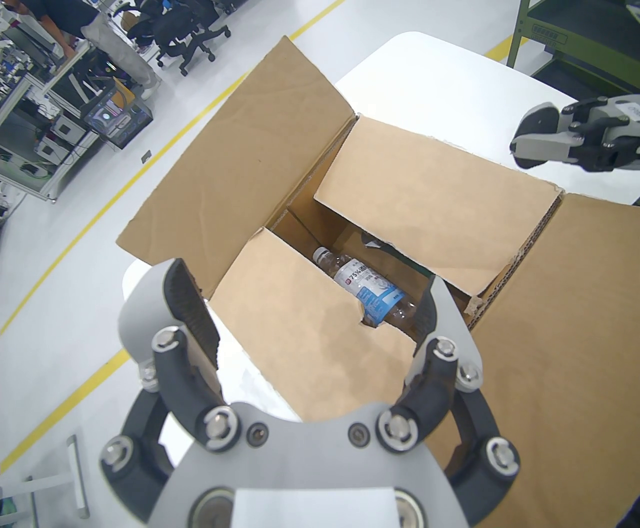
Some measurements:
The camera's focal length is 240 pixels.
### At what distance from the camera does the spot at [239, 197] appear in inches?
11 inches.

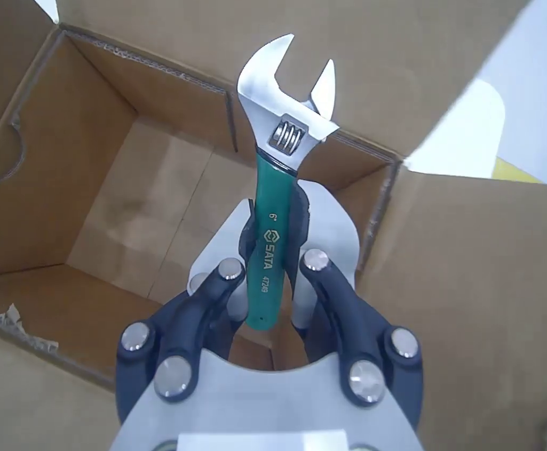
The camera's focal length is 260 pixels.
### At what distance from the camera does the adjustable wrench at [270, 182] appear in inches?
5 inches.

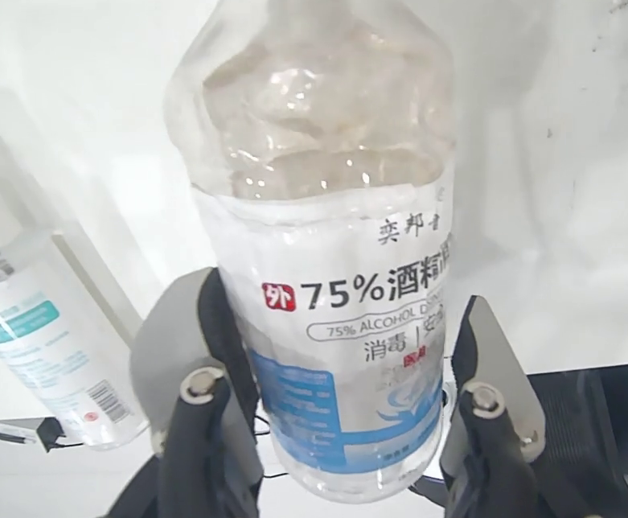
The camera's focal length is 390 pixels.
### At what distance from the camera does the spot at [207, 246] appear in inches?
6 inches.

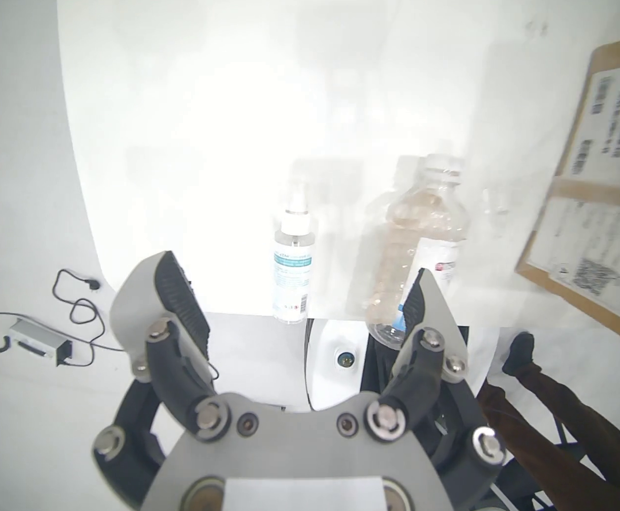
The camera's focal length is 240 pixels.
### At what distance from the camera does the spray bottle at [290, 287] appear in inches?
9 inches.

